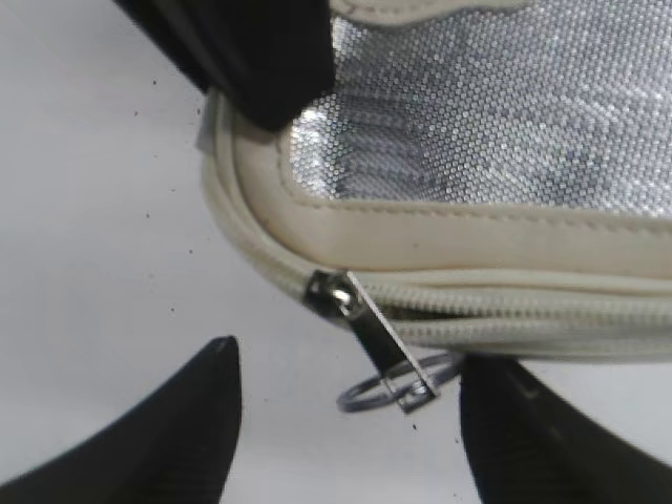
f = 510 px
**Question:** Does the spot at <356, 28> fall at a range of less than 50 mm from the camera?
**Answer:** no

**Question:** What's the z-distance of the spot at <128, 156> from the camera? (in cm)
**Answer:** 27.4

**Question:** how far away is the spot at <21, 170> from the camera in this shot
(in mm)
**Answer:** 292

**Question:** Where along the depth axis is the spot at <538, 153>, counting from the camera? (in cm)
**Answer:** 9.6

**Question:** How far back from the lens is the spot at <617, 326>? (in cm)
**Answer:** 8.6

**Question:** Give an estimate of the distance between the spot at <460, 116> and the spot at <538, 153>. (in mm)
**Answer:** 16

